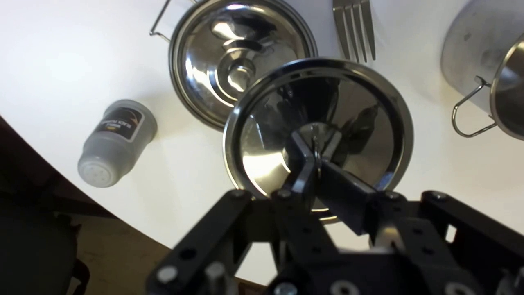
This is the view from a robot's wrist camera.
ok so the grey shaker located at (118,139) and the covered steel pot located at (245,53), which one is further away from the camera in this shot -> the grey shaker
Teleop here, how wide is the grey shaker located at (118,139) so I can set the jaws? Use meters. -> I'd say 0.039 meters.
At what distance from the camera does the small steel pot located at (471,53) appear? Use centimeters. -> Close to 19.7 centimeters.
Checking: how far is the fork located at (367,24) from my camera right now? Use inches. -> Approximately 8.4 inches.
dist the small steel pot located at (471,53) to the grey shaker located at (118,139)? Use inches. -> My estimate is 10.1 inches.
